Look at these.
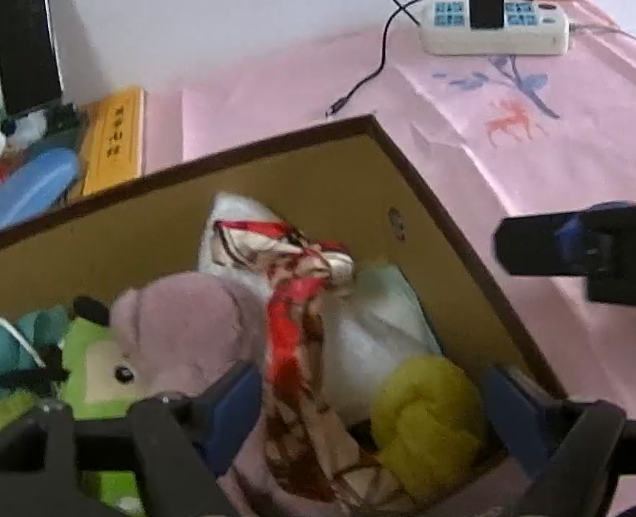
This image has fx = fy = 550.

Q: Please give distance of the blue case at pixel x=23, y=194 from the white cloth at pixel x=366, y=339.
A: 13.4 inches
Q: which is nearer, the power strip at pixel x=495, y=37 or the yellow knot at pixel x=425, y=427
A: the yellow knot
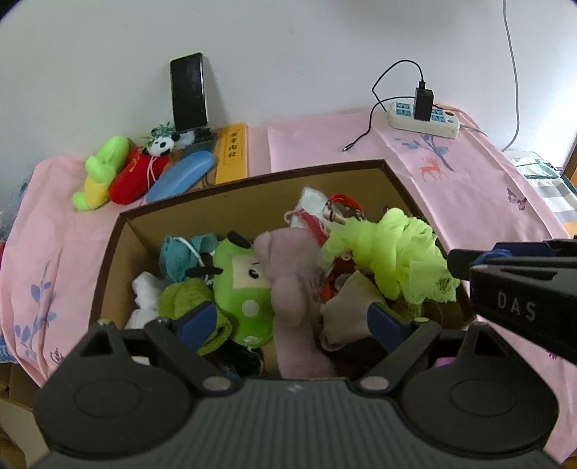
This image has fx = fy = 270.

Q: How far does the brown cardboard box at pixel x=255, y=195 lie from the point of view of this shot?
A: 11.2 inches
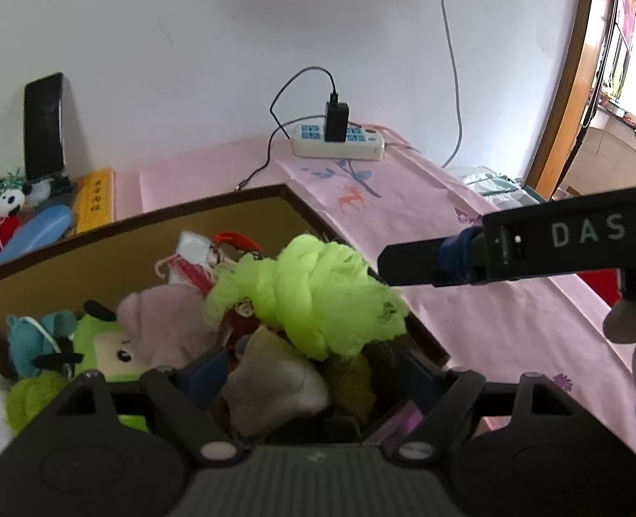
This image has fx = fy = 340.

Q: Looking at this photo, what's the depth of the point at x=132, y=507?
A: 1.5 inches
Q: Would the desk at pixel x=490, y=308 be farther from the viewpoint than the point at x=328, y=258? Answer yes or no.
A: yes
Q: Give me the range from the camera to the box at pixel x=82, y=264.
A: 8.4 inches
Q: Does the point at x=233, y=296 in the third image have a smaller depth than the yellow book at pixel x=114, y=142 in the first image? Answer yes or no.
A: yes
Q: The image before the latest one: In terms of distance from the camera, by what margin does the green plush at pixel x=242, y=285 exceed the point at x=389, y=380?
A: 6.7 inches
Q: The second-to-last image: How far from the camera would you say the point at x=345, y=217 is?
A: 9.9 inches
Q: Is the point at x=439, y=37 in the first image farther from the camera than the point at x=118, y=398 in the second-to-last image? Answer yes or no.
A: yes
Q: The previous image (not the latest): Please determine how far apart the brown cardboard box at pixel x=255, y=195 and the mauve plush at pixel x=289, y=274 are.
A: 4.2 inches
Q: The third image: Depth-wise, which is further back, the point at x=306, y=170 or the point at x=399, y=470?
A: the point at x=306, y=170
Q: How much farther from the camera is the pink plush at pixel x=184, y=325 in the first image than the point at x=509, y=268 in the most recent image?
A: 5.7 inches
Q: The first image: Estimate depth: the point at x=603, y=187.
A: 14.5 inches
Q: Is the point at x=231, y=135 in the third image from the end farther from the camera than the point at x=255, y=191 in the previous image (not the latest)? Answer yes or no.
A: yes
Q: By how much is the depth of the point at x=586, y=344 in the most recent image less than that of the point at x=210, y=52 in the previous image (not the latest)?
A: 4.7 inches
